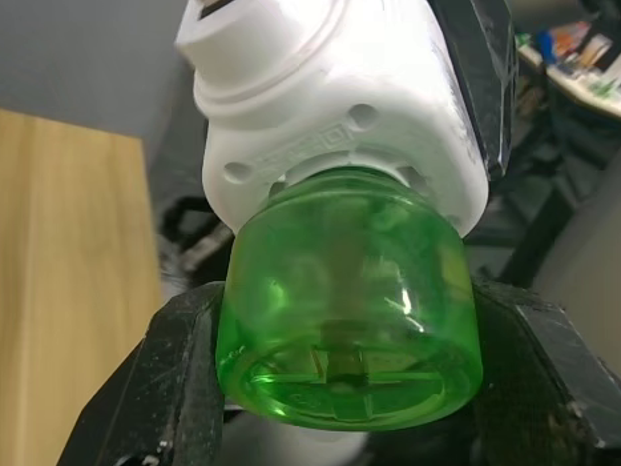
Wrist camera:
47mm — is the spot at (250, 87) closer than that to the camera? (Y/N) N
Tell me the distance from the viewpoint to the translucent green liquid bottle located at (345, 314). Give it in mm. 71
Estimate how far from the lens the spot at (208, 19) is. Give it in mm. 82
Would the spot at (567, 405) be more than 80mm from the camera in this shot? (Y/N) N
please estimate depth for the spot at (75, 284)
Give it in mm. 384
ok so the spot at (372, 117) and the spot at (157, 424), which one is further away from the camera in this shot spot at (372, 117)
